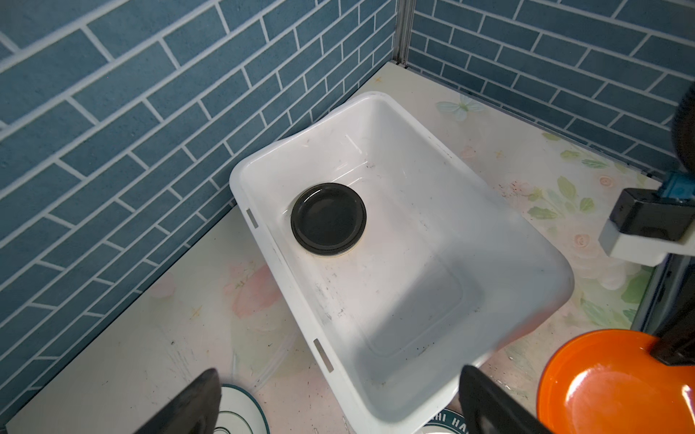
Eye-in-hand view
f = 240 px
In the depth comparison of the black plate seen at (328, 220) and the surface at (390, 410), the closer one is the surface at (390, 410).
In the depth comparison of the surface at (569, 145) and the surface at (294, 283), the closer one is the surface at (294, 283).
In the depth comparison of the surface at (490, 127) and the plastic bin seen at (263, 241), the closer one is the plastic bin seen at (263, 241).
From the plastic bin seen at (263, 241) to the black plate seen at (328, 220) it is 172 mm.
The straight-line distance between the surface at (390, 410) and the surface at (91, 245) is 494 mm.
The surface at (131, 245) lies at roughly 432 mm from the camera.
